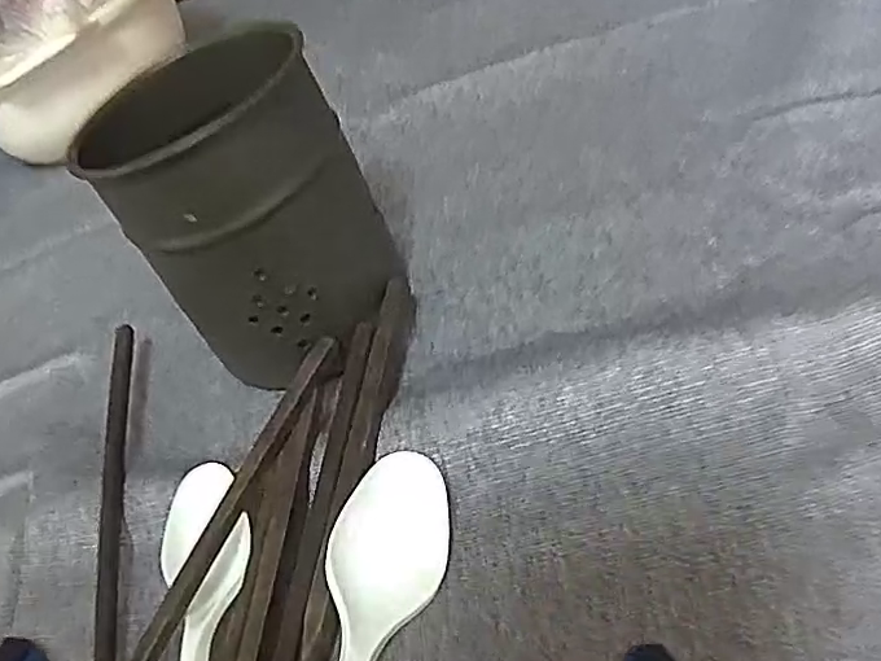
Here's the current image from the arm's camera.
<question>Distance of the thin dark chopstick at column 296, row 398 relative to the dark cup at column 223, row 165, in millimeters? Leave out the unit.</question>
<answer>79</answer>
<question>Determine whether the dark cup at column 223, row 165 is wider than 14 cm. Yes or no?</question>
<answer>No.</answer>
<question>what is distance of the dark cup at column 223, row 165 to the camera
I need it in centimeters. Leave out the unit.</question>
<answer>20.7</answer>
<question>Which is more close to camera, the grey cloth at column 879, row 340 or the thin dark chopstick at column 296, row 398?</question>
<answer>grey cloth</answer>
